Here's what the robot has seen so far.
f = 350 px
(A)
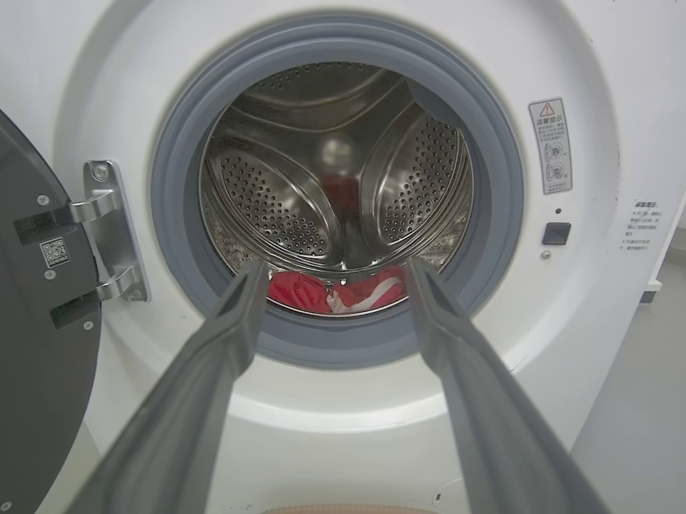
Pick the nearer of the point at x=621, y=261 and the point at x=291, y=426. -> point at x=621, y=261
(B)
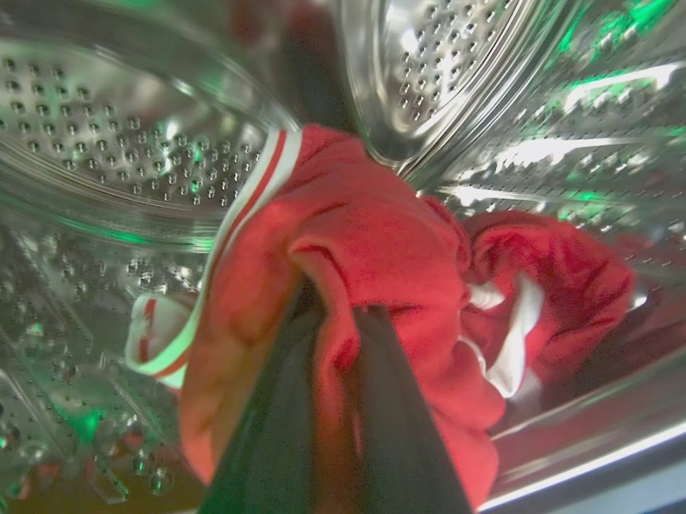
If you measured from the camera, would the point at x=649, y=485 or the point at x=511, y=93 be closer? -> point at x=649, y=485
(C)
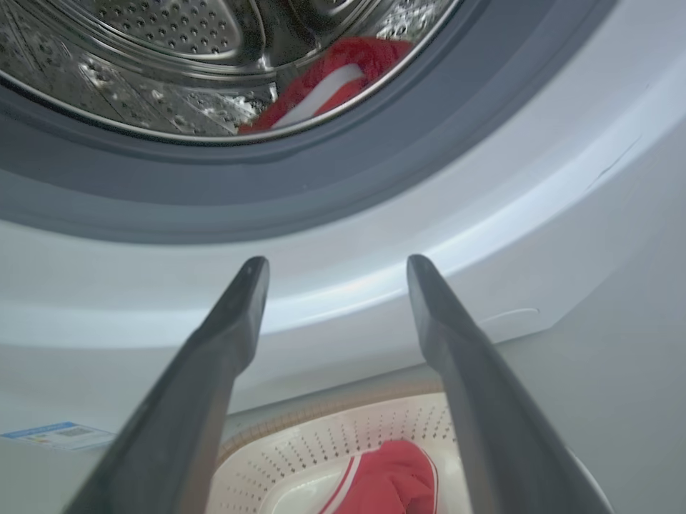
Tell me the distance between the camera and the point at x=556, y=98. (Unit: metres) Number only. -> 0.181
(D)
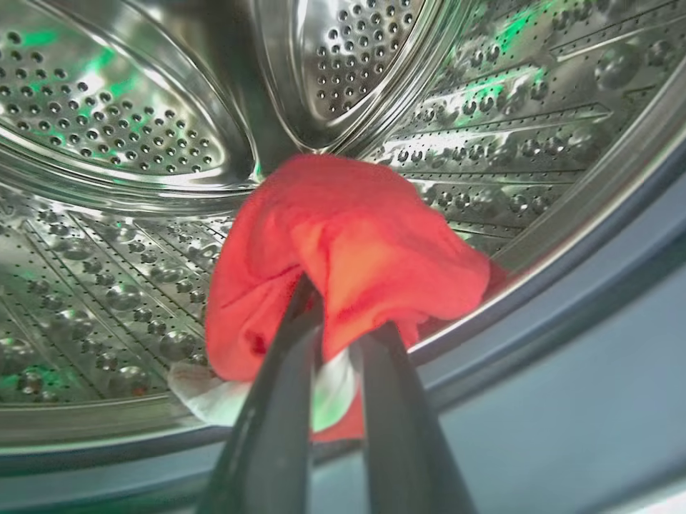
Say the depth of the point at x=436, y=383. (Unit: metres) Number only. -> 0.182
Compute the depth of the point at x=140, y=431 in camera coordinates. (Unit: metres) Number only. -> 0.162
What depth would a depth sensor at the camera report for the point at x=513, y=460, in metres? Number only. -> 0.145
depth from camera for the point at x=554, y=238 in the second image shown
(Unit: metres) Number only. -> 0.231
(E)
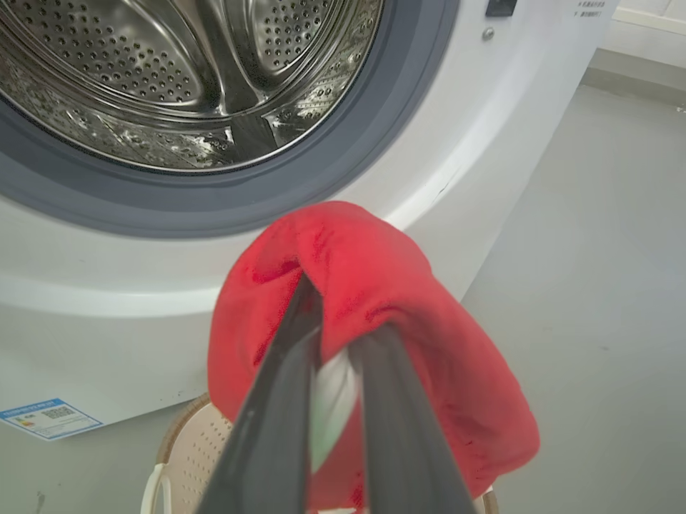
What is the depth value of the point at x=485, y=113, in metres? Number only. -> 0.300
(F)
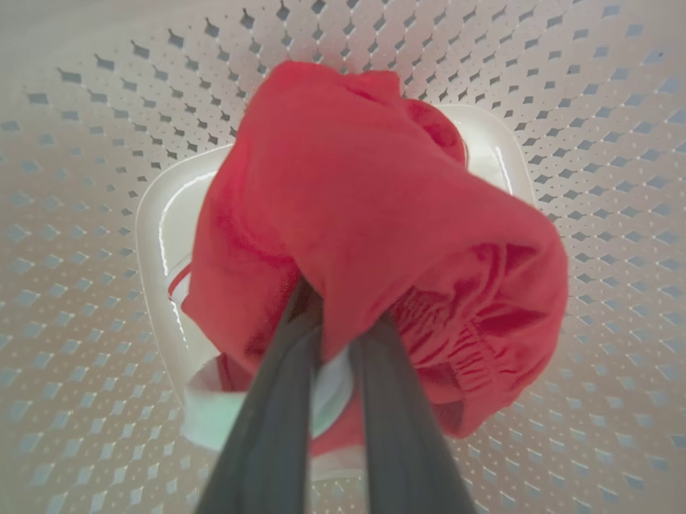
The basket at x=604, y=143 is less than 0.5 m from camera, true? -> yes
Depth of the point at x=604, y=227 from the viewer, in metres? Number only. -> 0.199
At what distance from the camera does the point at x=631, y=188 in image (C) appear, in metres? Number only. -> 0.227
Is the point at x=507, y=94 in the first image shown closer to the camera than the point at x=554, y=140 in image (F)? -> no
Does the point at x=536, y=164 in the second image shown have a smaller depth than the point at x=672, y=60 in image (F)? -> no
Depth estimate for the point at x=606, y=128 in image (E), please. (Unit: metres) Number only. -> 1.104
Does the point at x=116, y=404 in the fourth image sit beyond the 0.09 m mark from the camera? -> yes
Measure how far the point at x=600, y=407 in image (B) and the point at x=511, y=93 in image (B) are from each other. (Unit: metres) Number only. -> 0.302
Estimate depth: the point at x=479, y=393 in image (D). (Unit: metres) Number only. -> 0.168
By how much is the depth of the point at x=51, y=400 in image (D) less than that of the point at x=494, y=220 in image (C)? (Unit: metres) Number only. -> 0.093
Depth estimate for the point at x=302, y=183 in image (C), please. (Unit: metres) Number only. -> 0.206
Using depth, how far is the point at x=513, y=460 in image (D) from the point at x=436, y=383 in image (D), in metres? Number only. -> 0.047
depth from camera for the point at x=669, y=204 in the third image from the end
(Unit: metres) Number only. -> 0.132
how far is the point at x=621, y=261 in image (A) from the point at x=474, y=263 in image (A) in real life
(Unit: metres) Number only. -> 0.132
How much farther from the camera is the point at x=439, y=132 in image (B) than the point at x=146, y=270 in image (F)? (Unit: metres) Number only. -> 0.182
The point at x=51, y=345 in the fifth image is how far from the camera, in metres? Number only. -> 0.313
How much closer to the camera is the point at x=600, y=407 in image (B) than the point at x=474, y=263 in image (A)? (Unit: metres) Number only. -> 0.199
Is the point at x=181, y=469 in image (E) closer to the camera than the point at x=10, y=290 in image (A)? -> no
